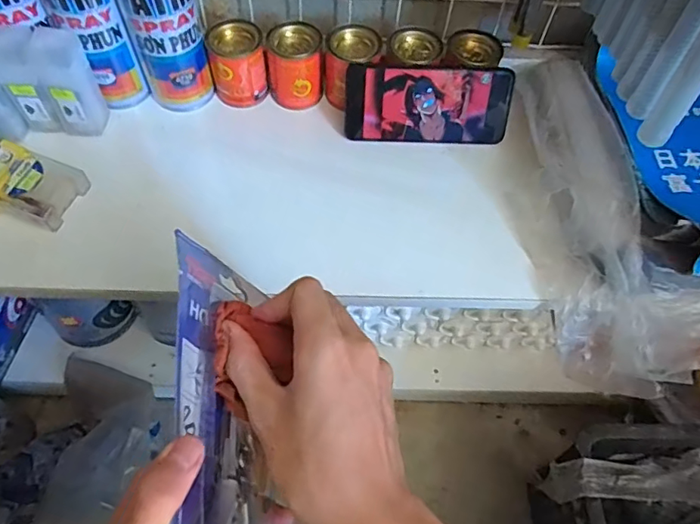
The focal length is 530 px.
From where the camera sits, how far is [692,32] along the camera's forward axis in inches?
13.88

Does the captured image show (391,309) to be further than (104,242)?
Yes

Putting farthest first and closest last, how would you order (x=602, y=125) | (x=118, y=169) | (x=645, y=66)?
(x=118, y=169) → (x=602, y=125) → (x=645, y=66)

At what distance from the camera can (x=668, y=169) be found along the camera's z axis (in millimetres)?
474

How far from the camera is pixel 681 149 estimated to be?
486 mm

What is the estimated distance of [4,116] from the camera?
0.494m

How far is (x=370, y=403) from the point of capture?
267 millimetres

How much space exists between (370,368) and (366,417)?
2.6cm

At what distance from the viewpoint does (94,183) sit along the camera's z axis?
1.847 feet

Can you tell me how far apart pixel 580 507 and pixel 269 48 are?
0.587m

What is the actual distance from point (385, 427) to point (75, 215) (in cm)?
44.9

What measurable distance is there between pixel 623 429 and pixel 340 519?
0.454 m

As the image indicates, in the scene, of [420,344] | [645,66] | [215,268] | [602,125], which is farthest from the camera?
[420,344]

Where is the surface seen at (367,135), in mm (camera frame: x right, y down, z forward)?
(18, -128, 532)

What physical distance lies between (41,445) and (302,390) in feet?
1.759

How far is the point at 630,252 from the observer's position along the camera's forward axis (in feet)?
1.444

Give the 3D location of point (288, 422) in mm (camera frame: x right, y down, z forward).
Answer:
(-31, 80, 261)

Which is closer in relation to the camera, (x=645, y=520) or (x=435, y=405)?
(x=645, y=520)

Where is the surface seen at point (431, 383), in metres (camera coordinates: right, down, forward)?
(0.112, 0.168, 0.725)

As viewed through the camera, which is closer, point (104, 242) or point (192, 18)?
point (192, 18)

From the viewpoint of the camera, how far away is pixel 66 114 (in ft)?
1.645

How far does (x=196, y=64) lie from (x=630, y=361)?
483mm

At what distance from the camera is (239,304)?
31.5 centimetres
